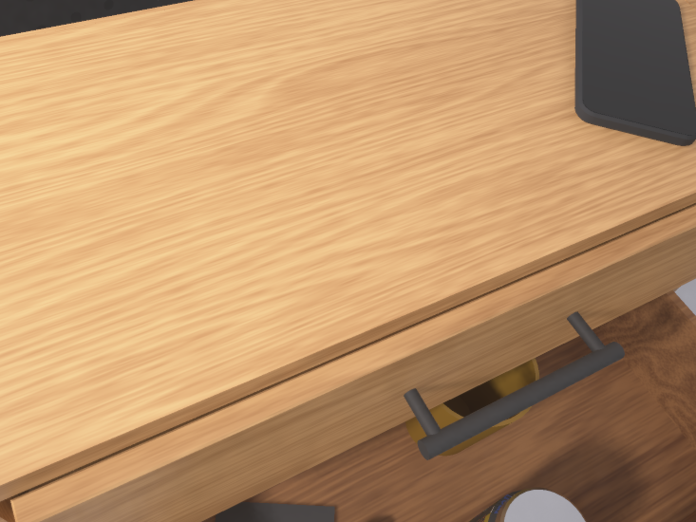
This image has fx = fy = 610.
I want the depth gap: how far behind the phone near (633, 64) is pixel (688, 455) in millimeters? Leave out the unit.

168

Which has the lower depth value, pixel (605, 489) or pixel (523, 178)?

pixel (523, 178)

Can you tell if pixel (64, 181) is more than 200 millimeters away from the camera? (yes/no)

Yes.

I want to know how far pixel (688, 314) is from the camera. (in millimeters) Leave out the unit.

513

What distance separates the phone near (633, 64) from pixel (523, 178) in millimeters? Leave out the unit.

126

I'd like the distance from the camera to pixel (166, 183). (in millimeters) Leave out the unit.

291

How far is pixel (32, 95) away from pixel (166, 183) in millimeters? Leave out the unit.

92

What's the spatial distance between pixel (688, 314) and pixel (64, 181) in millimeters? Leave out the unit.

482

